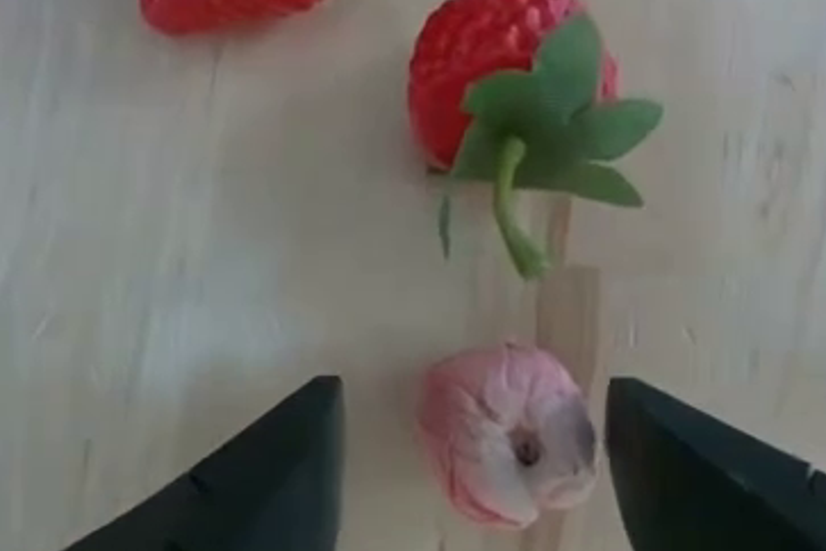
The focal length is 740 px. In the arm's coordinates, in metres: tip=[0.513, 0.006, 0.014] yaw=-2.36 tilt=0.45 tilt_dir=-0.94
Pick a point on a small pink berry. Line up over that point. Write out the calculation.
Small pink berry: pixel (508, 436)
Going straight down, the gripper lands at: (498, 412)
Offset right in the image ≈ 0.001 m
Offset up in the image ≈ -0.002 m
Image right, in the arm's axes = (cos(yaw), sin(yaw)) = (cos(-2.36), sin(-2.36)) = (-0.710, -0.704)
Image up, in the arm's axes = (-sin(yaw), cos(yaw)) = (0.704, -0.710)
Move = offset right × image right + offset up × image up = 0.001 × (-0.710, -0.704) + (-0.002) × (0.704, -0.710) = (-0.002, 0.001) m
Goal = tip + move = (0.513, 0.006) + (-0.002, 0.001) = (0.511, 0.007) m
Distance to move = √((-0.002)² + 0.001²) = 0.002 m
Already lined up (within 0.02 m)? 0.002 < 0.02, so yes
